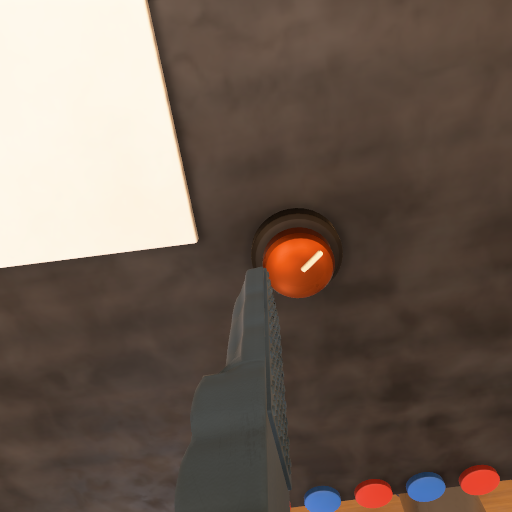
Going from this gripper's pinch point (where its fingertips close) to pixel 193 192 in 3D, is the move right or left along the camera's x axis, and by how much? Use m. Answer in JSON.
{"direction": "left", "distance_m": 0.052}

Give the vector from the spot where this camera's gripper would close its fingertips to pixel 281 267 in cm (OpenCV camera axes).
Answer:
(0.7, -1.3, 6.3)

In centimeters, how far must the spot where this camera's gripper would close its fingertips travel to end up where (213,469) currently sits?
11.0

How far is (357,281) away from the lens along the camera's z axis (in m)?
0.308

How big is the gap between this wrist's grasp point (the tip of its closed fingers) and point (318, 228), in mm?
88

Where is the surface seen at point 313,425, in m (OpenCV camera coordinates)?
(0.051, 0.151, 0.369)

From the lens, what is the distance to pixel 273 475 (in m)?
0.105

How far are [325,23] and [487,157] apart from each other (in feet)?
0.441

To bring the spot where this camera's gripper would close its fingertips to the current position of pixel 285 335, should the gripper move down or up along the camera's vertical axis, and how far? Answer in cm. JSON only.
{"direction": "down", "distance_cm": 4.3}

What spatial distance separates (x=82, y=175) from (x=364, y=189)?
187mm

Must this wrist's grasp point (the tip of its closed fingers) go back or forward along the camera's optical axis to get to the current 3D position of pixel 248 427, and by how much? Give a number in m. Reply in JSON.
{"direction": "back", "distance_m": 0.094}

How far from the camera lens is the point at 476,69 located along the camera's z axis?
0.248m

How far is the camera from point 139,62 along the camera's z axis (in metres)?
0.241

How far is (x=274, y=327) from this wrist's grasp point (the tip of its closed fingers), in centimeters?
3.3

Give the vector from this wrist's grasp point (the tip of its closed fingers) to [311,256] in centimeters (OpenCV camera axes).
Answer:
(2.6, -2.0, 6.0)

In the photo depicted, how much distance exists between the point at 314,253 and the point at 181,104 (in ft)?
0.410

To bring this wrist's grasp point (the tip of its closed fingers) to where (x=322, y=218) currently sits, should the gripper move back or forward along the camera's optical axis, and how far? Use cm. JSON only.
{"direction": "forward", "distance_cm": 7.6}

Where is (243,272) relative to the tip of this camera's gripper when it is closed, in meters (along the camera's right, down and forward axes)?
(-0.018, -0.008, 0.104)

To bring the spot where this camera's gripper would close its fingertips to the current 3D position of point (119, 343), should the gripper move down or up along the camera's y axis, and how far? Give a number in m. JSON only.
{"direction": "down", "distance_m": 0.051}

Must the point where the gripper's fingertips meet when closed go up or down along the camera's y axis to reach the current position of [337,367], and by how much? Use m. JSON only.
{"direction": "down", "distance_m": 0.072}
